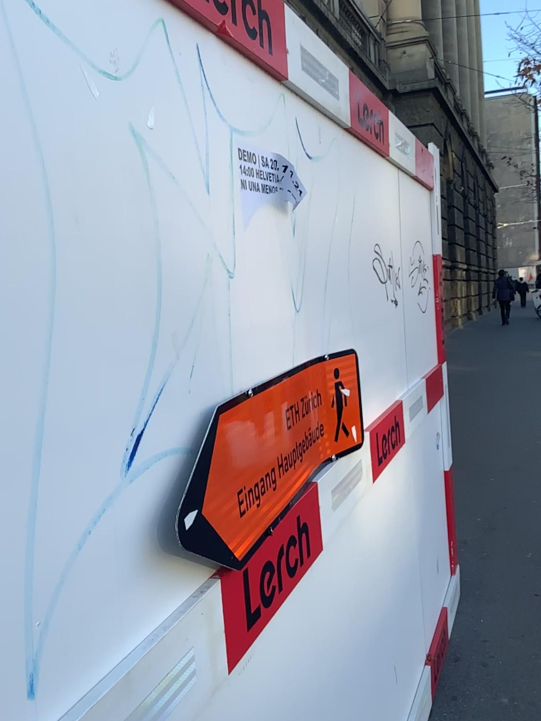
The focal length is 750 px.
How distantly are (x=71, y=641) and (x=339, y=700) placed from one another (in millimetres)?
1069

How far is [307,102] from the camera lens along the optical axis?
1.63 metres

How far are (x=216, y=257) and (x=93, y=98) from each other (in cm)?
36

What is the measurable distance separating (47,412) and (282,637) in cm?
80

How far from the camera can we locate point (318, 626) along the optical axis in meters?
1.56

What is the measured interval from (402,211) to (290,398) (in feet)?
4.48

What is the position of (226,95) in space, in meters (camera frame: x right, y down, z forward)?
(-0.07, -0.43, 1.22)

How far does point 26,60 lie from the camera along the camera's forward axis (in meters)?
0.76

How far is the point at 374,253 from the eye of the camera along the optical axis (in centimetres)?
217

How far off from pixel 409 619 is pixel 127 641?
1.78 metres

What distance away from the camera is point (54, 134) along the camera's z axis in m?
0.79

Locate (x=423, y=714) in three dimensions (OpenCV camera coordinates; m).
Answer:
(0.53, 1.22, 2.59)

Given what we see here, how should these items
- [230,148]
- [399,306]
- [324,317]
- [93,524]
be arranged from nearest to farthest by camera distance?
1. [93,524]
2. [230,148]
3. [324,317]
4. [399,306]

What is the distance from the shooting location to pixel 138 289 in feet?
3.10

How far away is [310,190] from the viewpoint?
163cm

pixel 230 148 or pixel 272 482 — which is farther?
pixel 272 482

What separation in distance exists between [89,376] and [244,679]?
643 millimetres

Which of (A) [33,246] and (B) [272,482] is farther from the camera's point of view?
(B) [272,482]

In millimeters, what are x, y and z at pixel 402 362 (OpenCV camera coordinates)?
(451, 8, 2556)

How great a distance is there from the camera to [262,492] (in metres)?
1.27

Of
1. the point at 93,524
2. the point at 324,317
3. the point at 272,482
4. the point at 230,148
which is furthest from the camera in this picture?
the point at 324,317

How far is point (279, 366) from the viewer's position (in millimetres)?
1444

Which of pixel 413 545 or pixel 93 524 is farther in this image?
pixel 413 545
